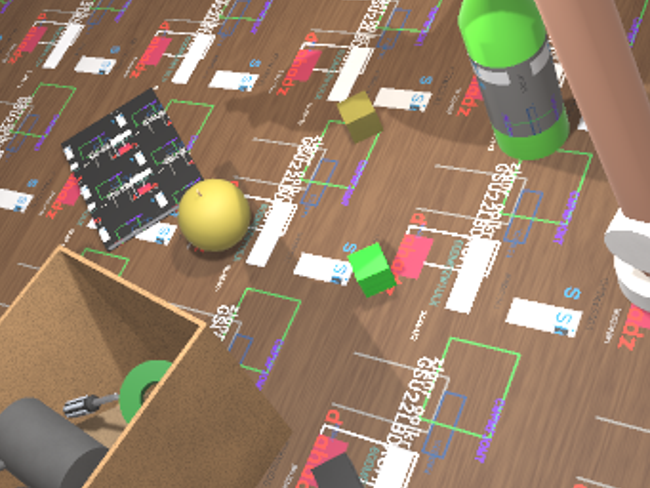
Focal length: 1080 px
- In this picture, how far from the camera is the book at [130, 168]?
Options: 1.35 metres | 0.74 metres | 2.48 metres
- 1.35 metres
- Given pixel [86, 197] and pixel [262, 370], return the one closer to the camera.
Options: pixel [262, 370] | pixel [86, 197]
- pixel [262, 370]
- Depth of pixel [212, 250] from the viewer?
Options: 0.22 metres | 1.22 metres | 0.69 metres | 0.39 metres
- 1.22 metres
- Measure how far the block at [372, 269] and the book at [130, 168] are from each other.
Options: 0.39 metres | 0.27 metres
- 0.39 metres
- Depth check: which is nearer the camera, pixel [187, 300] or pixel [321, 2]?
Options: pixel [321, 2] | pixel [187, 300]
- pixel [187, 300]
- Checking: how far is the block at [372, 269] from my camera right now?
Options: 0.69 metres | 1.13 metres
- 1.13 metres
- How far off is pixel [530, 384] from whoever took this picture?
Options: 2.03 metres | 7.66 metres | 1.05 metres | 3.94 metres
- 1.05 metres
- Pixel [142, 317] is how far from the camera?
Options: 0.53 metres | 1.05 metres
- 1.05 metres
